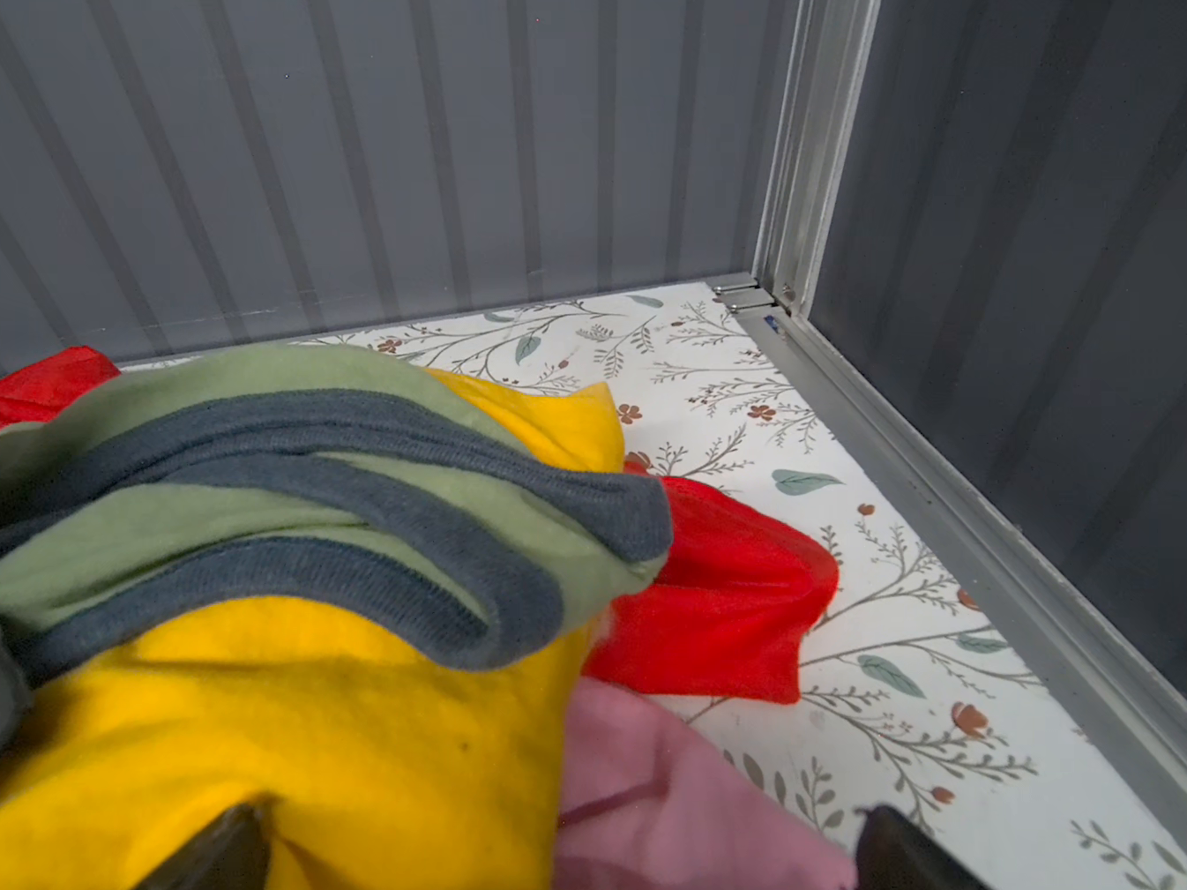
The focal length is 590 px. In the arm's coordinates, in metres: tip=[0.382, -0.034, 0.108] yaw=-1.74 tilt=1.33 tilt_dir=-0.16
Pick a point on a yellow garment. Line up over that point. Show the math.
Yellow garment: at (396, 759)
Going straight down, the gripper lands at: (557, 848)
Error right in the image ≈ -0.024 m
Error up in the image ≈ 0.006 m
Image right, in the arm's axes = (cos(yaw), sin(yaw)) = (cos(-1.74), sin(-1.74)) = (-0.168, -0.986)
Image up, in the arm's axes = (-sin(yaw), cos(yaw)) = (0.986, -0.168)
Move = error right × image right + error up × image up = -0.024 × (-0.168, -0.986) + 0.006 × (0.986, -0.168) = (0.010, 0.023) m
New position = tip + move = (0.382, -0.034) + (0.010, 0.023) = (0.392, -0.011) m
Length of the move = √(0.010² + 0.023²) = 0.025 m
Lined up before the move (within 0.02 m)? 0.025 ≥ 0.02, so no
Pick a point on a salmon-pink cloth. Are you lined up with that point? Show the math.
Salmon-pink cloth: at (696, 880)
Going straight down, the gripper lands at: (557, 848)
Error right in the image ≈ 0.034 m
Error up in the image ≈ 0.017 m (measured parallel to the ground, though from here the point appears below the landing spot)
Image right, in the arm's axes = (cos(yaw), sin(yaw)) = (cos(-1.74), sin(-1.74)) = (-0.168, -0.986)
Image up, in the arm's axes = (-sin(yaw), cos(yaw)) = (0.986, -0.168)
Move = error right × image right + error up × image up = 0.034 × (-0.168, -0.986) + 0.017 × (0.986, -0.168) = (0.011, -0.036) m
New position = tip + move = (0.382, -0.034) + (0.011, -0.036) = (0.393, -0.070) m
Length of the move = √(0.011² + (-0.036)²) = 0.038 m
Lined up (within 0.02 m)? 0.038 ≥ 0.02, so no
